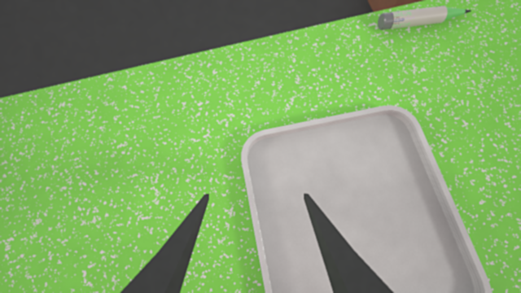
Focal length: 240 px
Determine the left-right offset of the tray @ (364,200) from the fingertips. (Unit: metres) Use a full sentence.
Relative to the jaws, the side-to-side position of the tray @ (364,200) is 0.095m to the right.

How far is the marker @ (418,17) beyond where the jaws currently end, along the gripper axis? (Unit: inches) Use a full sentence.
The fingertips would come level with the marker @ (418,17) after a forward move of 5.3in.

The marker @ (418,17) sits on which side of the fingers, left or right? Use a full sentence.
To reach the marker @ (418,17), the hand has to go right.

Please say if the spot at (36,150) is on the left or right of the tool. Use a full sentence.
From the hand's current position, the spot at (36,150) is to the left.

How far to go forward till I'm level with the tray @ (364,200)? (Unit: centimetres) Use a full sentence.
Moving straight along its axis, the tool tip reaches the level of the tray @ (364,200) after 3.6cm.

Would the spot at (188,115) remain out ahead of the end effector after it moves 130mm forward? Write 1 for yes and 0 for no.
0

